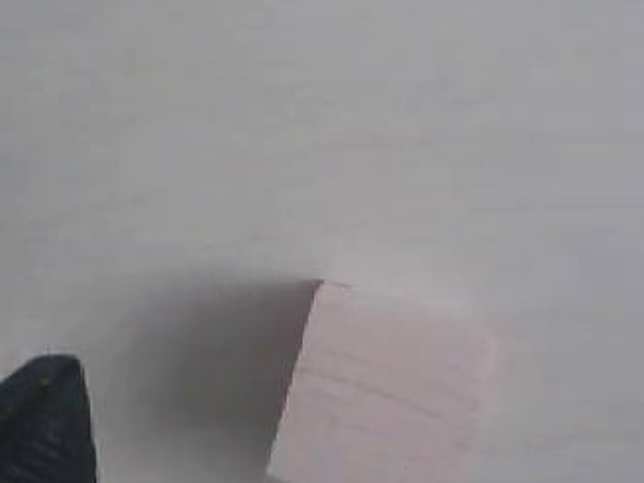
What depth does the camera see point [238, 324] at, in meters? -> Approximately 0.246 meters.
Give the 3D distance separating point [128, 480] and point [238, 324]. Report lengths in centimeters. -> Approximately 4.6 centimeters.
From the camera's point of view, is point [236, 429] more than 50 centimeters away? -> No.
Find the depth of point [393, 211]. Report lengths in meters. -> Approximately 0.243 meters.
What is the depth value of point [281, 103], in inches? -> Approximately 9.6 inches.
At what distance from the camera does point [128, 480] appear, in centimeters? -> Approximately 24.9 centimeters.
